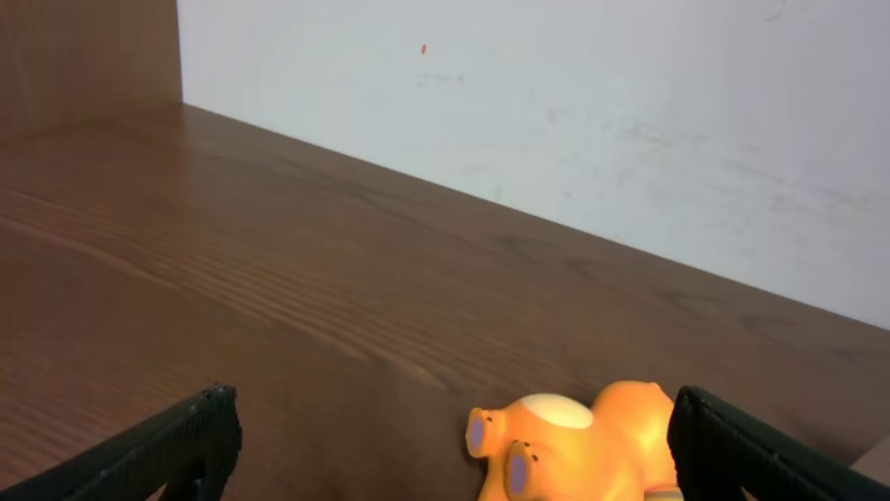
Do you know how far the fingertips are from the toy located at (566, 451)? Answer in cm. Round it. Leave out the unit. 15
